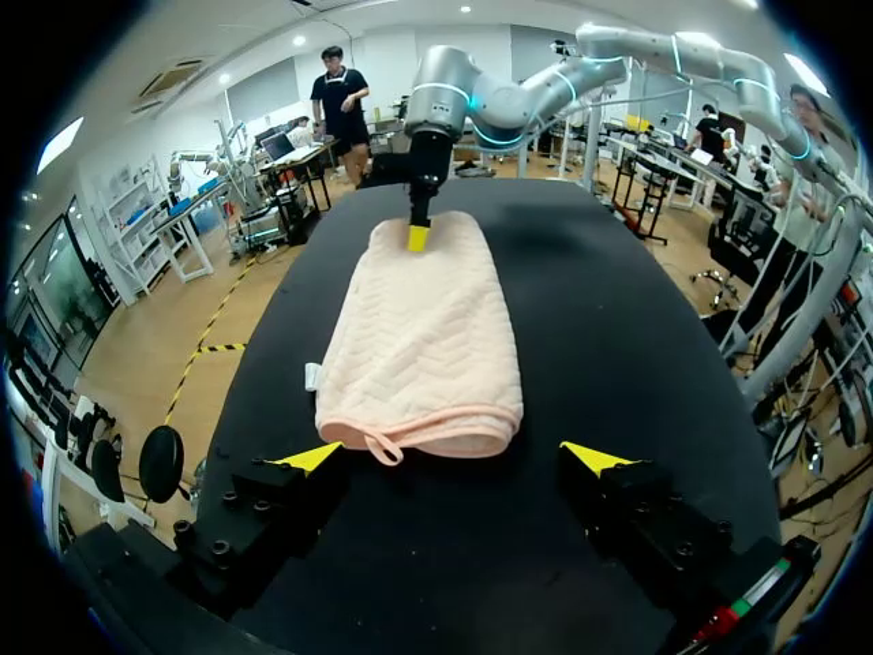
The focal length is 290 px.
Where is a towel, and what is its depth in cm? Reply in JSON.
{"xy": [419, 367], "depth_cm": 24.7}
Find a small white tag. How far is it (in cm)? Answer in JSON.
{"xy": [310, 385], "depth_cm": 27.7}
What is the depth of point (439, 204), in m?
0.582
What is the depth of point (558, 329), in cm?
32.7
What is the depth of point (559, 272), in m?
0.402
